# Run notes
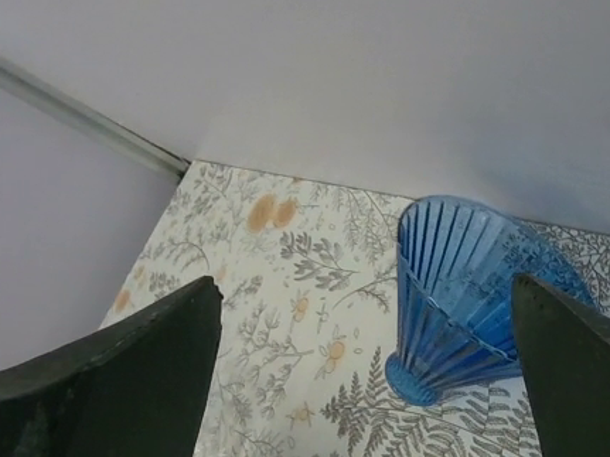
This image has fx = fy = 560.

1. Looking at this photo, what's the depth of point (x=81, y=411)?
83 mm
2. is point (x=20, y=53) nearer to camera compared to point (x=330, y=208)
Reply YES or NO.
NO
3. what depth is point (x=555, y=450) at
110 mm
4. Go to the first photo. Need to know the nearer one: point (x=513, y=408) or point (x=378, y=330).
Point (x=513, y=408)
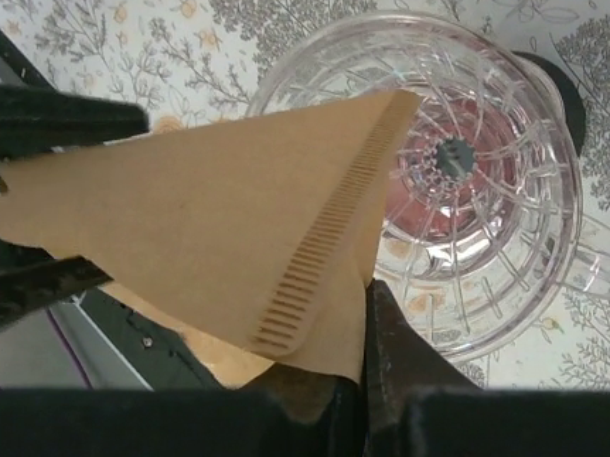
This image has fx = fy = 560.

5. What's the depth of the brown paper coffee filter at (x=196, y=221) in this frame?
109 mm
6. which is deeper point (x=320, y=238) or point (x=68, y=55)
Point (x=68, y=55)
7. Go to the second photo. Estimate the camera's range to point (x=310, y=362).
87 mm
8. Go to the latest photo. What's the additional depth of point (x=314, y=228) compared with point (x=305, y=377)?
21 mm
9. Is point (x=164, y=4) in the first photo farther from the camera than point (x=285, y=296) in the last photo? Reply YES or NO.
YES
